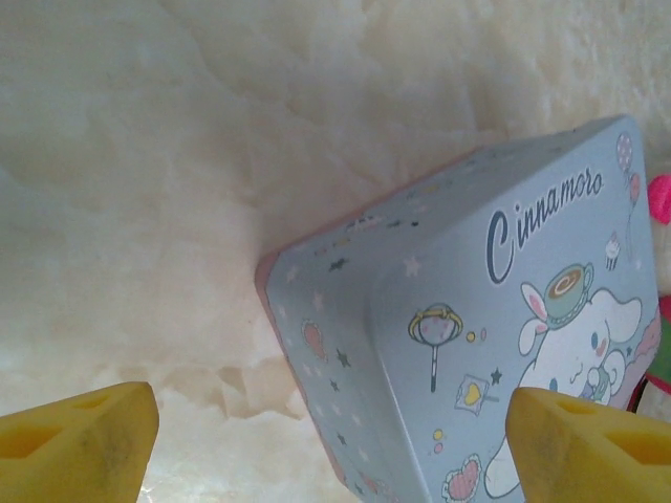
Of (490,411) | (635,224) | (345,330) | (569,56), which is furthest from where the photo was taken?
(569,56)

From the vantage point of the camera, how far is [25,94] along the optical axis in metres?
0.122

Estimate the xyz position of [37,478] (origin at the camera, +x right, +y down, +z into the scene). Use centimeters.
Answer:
(-4.1, 3.2, 5.8)

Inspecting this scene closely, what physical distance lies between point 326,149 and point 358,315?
0.099m

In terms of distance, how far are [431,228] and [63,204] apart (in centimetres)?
11.5

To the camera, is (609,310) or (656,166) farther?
(656,166)

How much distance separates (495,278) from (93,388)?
138mm

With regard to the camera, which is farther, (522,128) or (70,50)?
(522,128)

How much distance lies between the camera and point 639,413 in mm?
399

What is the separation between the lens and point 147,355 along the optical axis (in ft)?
0.479

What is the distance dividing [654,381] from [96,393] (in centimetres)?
44.0

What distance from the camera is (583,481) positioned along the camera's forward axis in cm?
6.8

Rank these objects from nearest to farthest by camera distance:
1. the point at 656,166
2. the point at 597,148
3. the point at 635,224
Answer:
the point at 597,148 < the point at 635,224 < the point at 656,166

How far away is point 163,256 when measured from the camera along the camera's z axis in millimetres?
147

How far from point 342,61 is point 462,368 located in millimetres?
140

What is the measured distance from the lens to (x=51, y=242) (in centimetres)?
12.8

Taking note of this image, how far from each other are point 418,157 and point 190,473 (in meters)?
0.177

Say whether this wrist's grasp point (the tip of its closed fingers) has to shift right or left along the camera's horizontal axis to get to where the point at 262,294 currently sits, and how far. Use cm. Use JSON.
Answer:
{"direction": "left", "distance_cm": 2.7}

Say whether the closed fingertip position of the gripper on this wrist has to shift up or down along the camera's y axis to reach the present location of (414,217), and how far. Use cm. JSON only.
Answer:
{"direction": "up", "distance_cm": 4.7}

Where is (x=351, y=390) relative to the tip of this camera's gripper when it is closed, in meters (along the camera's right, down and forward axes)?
(0.007, 0.009, 0.037)

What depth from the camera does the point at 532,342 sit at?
14.8 centimetres

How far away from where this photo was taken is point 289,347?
164 mm

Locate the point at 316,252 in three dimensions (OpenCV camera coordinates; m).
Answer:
(-0.004, -0.001, 0.149)

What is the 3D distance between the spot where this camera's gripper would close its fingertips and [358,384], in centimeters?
3.2

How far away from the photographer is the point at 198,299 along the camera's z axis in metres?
0.155

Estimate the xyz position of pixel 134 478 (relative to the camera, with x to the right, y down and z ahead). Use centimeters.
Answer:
(-4.1, 4.7, 8.5)

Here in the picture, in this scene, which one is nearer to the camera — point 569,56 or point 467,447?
point 467,447
